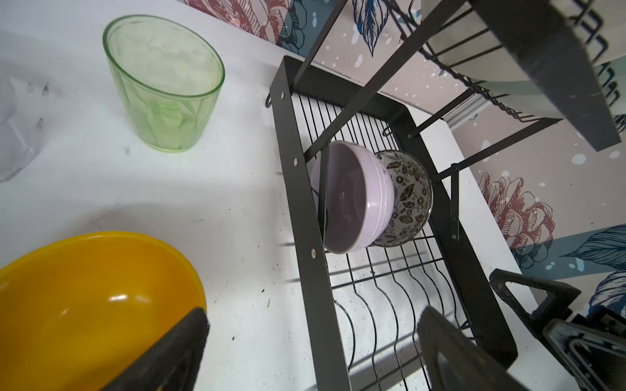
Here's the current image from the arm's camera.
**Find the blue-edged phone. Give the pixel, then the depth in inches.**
Can't see any blue-edged phone

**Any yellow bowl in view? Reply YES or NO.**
YES

